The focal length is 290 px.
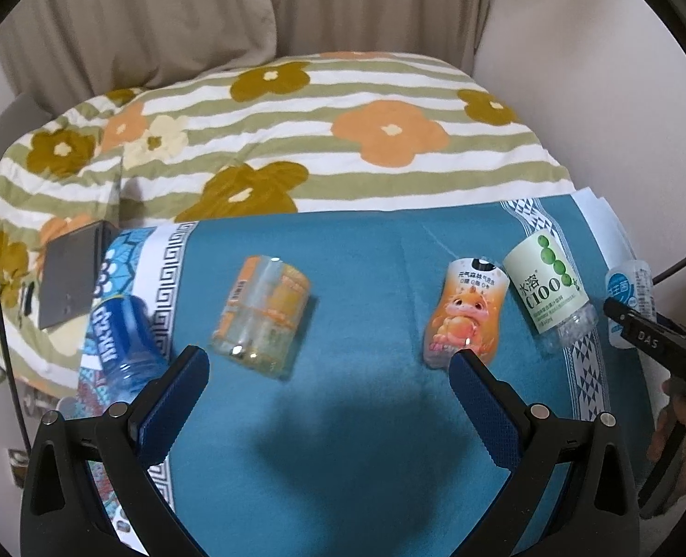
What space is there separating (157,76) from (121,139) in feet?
1.67

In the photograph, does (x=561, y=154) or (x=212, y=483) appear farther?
(x=561, y=154)

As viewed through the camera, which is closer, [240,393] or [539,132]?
[240,393]

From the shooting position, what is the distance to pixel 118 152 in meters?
0.63

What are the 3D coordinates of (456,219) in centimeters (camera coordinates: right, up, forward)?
(12.7, 6.5, 29.8)

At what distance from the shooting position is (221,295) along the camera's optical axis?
0.828ft

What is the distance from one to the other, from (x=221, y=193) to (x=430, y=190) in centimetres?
43.3

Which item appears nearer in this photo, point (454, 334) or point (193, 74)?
point (454, 334)

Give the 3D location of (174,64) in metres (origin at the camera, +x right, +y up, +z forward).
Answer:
(-0.714, 0.912, 0.802)

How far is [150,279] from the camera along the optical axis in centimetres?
25.7

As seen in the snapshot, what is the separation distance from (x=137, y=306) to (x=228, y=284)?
0.09 m

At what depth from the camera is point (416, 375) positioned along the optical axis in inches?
8.80

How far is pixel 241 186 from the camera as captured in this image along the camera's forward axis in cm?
55.2

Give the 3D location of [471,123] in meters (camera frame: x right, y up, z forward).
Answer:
(0.366, 0.429, 0.658)

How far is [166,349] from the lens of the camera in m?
0.23

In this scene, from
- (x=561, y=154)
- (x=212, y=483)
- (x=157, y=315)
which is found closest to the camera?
(x=212, y=483)

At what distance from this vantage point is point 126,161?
604 millimetres

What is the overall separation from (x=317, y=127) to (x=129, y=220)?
20.12 inches

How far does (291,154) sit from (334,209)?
18.9cm

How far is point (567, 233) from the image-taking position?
11.52 inches

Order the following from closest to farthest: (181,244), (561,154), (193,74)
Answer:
(181,244) → (561,154) → (193,74)

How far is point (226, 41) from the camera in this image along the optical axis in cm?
75.9

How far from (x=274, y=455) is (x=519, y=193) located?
2.060 ft
